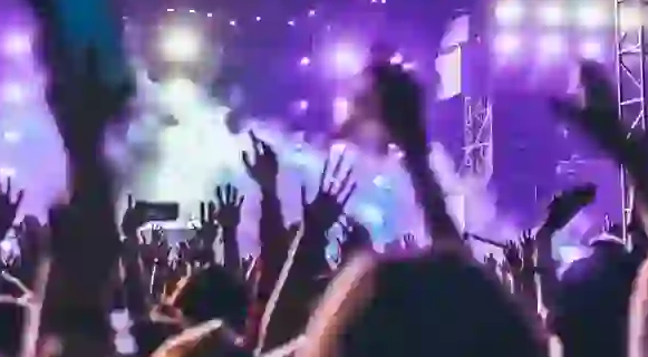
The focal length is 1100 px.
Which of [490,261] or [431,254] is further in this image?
[490,261]

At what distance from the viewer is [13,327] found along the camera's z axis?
2937 mm

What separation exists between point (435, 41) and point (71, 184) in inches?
920

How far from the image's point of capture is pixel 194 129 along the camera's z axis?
80.5 ft

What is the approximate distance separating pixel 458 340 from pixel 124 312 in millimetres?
3871

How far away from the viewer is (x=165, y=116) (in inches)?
945

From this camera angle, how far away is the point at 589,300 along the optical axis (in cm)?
342

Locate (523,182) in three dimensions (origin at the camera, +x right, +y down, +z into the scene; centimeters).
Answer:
(453, 7, 2586)

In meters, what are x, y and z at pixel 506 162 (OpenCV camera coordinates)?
(4.21, -0.39, 26.21)

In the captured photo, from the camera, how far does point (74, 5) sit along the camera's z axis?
2.56 metres

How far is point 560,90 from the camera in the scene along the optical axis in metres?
27.5

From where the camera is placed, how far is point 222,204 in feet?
16.8

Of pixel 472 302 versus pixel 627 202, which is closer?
pixel 472 302

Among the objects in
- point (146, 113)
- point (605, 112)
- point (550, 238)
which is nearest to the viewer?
point (605, 112)

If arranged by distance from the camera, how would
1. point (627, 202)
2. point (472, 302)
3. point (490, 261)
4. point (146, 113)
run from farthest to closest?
point (146, 113) → point (627, 202) → point (490, 261) → point (472, 302)

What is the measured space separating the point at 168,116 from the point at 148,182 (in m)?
1.52

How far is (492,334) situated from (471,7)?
23729mm

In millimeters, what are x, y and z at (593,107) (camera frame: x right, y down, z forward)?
(890, -238, 3763)

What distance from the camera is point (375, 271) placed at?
62.6 inches

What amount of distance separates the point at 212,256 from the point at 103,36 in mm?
3433

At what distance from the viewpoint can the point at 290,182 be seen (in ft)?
84.1

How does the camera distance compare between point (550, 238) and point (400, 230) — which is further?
point (400, 230)

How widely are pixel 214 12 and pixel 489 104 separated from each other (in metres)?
6.07
